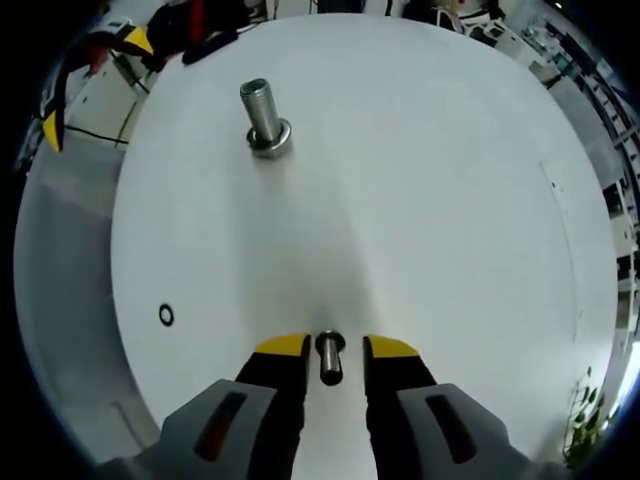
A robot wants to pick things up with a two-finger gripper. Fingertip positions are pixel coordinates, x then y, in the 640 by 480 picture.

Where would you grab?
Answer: [[228, 113], [305, 123]]

